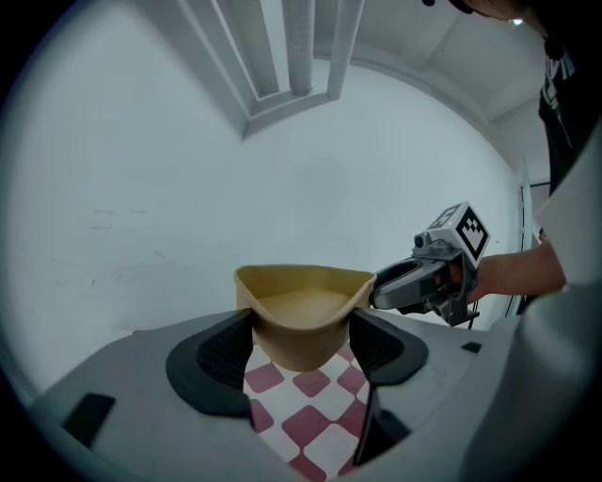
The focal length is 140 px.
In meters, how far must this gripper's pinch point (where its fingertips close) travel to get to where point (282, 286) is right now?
0.046

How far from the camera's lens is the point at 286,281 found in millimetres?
150

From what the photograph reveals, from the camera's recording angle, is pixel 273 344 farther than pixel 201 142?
No

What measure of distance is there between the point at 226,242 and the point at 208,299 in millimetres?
342

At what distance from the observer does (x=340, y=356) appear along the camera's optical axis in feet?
1.173

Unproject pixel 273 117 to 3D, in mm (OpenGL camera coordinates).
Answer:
(-176, 761, -705)

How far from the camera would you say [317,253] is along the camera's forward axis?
2.423 ft

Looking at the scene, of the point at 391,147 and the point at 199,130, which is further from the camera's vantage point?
the point at 391,147

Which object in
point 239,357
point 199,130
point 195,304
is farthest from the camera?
point 195,304

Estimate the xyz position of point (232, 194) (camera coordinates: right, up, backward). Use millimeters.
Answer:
(-394, 263, -744)

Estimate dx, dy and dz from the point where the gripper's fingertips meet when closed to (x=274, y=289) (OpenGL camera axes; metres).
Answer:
(-0.036, 0.003, -0.029)

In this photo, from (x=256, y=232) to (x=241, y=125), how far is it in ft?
2.129

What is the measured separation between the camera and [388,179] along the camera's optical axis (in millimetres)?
694

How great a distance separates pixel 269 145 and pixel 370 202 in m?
0.652

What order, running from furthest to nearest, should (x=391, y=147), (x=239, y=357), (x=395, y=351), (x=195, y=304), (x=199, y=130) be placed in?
(x=391, y=147) → (x=195, y=304) → (x=199, y=130) → (x=239, y=357) → (x=395, y=351)

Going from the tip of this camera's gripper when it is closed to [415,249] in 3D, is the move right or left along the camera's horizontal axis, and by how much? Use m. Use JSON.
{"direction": "right", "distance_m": 0.174}

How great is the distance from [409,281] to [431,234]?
0.101 m

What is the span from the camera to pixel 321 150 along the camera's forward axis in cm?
70.6

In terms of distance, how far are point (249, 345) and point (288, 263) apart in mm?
675

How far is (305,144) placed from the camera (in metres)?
0.706

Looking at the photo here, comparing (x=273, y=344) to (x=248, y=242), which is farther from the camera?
(x=248, y=242)

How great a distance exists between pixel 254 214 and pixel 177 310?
0.594 metres

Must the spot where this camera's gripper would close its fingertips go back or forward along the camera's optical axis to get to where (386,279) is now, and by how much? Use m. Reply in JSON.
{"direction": "forward", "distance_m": 0.098}

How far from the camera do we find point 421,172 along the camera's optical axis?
2.188 feet

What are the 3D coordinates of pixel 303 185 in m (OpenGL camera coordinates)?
(0.008, 0.287, -0.720)

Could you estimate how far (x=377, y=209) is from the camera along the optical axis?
71.1 centimetres

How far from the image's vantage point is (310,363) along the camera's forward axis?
78 millimetres
